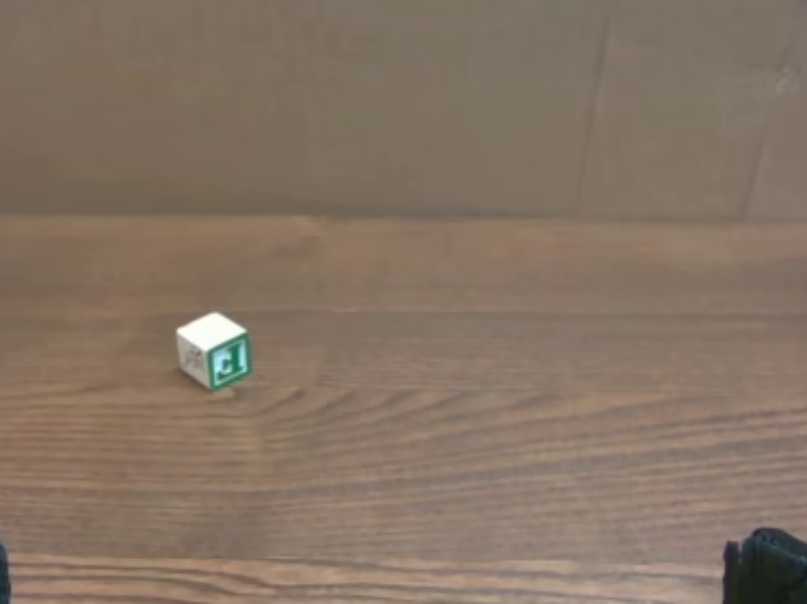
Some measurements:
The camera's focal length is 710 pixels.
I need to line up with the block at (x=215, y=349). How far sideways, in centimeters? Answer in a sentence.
The lateral offset of the block at (x=215, y=349) from the gripper fingertips is 8.2 cm left.
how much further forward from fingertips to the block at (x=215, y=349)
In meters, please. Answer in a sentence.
Counting only the direction the gripper points, the block at (x=215, y=349) is ahead of the jaw tips by 0.268 m.
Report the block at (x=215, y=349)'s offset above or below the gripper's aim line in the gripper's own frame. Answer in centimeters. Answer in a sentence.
In the gripper's frame, the vertical correction needed to align with the block at (x=215, y=349) is 11.5 cm down.
